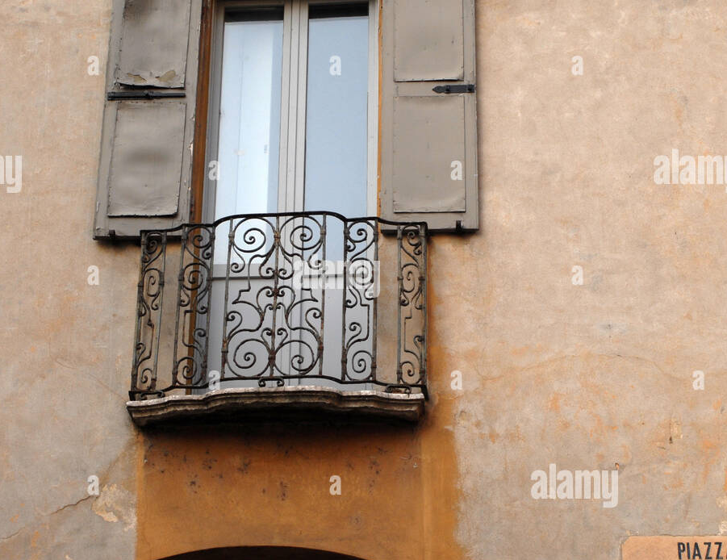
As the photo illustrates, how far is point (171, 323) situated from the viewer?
7344 mm

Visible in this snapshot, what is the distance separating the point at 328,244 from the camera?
25.6ft

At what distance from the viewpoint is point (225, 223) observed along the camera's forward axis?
25.7ft

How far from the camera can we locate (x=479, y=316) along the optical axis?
287 inches

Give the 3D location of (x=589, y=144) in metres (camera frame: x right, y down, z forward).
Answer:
(1.28, -0.76, 7.69)

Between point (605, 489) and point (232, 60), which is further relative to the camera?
point (232, 60)

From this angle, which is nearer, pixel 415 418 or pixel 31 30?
pixel 415 418

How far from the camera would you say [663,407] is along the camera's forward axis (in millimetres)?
7061

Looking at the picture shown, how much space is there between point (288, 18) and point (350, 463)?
2947mm

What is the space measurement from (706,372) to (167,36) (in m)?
3.66

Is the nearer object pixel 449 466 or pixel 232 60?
pixel 449 466

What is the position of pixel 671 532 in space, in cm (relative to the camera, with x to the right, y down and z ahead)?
(155, 126, 679)

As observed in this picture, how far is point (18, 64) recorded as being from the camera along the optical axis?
8.12m

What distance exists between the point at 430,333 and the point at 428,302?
0.18m

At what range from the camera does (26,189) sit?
7.79m

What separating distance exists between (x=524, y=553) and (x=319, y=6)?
144 inches

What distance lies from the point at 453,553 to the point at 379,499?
1.53 ft

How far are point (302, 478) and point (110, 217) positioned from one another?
1867mm

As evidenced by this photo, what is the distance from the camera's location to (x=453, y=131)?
7731 mm

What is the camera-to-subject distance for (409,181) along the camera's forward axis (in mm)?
7605

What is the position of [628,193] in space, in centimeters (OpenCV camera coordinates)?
(147, -48, 755)
